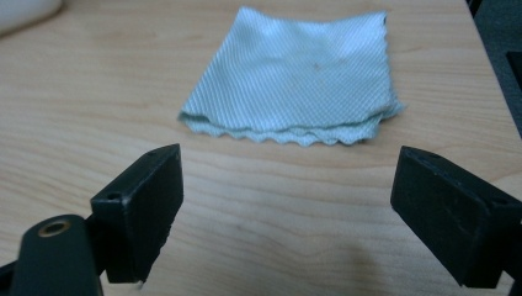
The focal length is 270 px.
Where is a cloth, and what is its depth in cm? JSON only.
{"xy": [302, 79], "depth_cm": 18.3}
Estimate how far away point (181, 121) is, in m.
0.176
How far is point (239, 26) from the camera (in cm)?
21.7
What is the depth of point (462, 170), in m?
0.075
